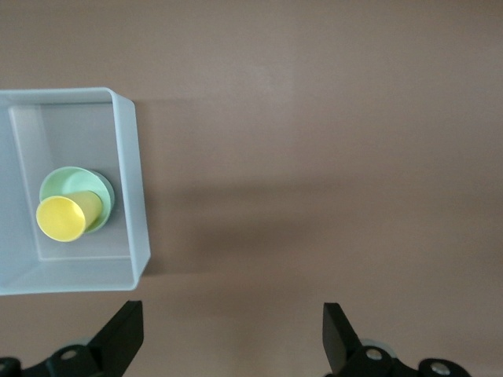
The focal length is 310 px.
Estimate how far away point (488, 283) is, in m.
0.624
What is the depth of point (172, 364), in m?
0.655
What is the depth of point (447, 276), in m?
0.618
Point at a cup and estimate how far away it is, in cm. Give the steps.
Location: (65, 215)
Edge pixels: (66, 194), (74, 240)
Size in pixels = sqrt((74 - 66)^2 + (240 - 194)^2) = 47 px
Real size: about 7.2 cm
Depth = focal length * real size / size in pixels = 310 * 7.2 / 47 = 47.5 cm
